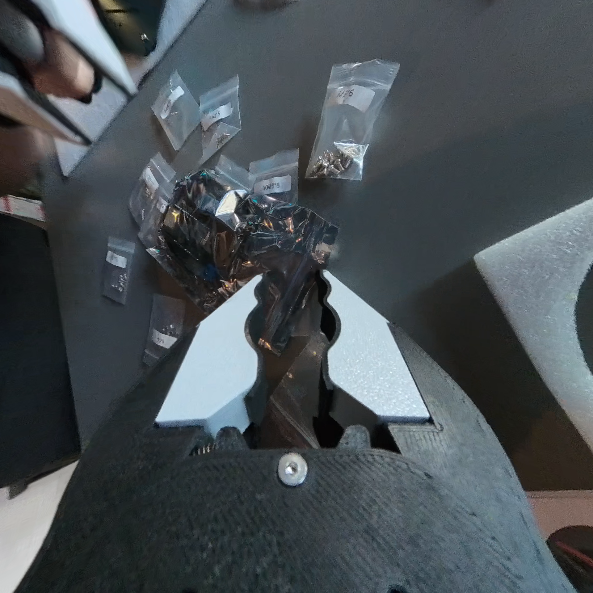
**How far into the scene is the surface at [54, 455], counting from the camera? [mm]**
272

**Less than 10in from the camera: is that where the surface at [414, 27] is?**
yep

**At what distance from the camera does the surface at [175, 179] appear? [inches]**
8.5

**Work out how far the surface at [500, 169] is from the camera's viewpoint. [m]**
0.118

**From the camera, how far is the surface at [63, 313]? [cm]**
29.2

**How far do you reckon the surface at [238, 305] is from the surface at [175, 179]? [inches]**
6.8

